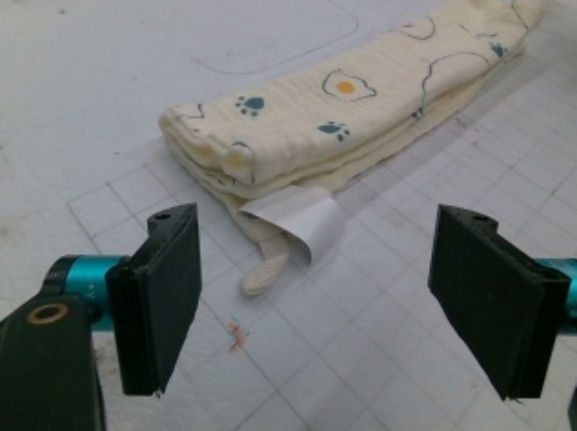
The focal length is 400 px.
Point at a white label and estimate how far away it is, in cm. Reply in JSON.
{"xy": [303, 220], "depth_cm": 16.3}
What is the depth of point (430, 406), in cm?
13.6
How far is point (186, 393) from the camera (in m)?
0.130
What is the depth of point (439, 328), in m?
0.155
